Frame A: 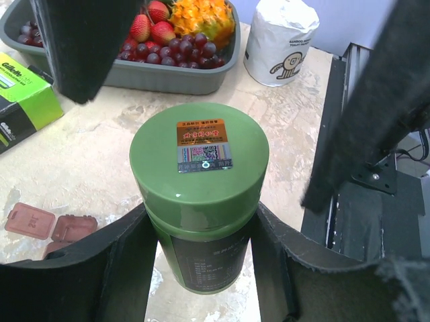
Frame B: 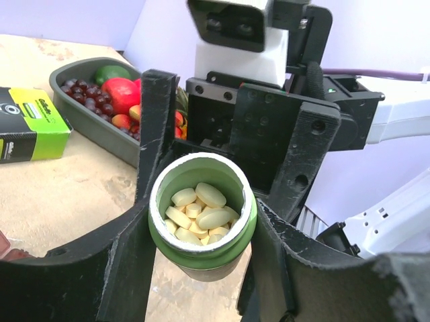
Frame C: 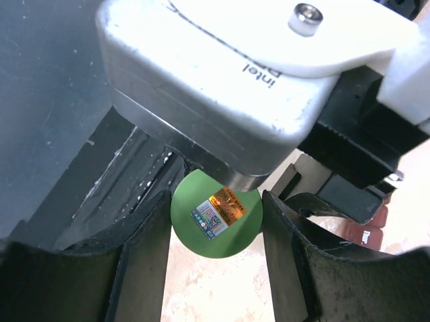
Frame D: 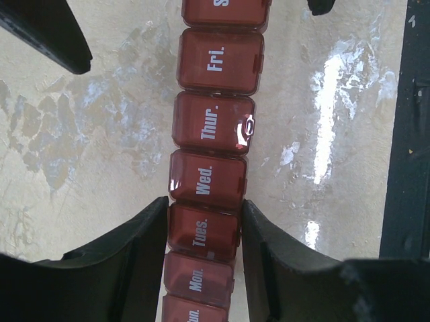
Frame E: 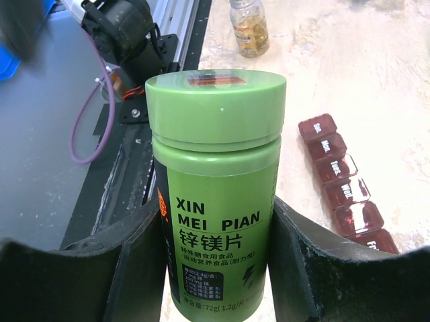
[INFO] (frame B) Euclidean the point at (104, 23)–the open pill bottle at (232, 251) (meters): 0.804
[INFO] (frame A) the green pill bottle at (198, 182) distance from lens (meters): 0.084
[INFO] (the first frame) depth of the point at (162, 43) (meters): 0.427
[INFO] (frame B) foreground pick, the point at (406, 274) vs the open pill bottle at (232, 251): point at (406, 274)
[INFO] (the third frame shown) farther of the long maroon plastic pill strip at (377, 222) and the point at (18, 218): point at (18, 218)
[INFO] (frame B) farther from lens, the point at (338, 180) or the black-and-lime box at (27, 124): point at (338, 180)
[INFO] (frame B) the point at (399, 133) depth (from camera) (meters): 0.265
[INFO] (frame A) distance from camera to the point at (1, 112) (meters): 0.297
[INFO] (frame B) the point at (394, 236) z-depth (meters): 0.371
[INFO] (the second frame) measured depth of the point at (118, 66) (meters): 0.586
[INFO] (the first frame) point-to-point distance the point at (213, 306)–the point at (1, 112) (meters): 0.321
